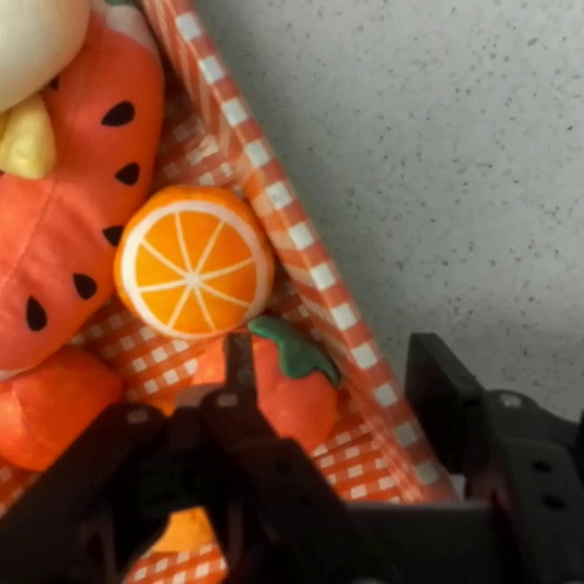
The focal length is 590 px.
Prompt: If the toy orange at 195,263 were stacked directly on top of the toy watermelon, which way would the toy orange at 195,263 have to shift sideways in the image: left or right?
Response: left

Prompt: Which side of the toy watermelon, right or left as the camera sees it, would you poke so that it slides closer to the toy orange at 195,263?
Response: left

